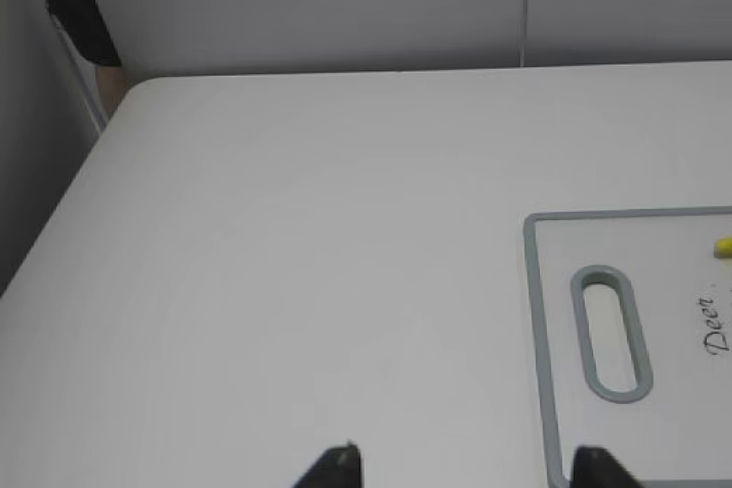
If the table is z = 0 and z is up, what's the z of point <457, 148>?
0.0 cm

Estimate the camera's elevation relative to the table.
34.5 cm

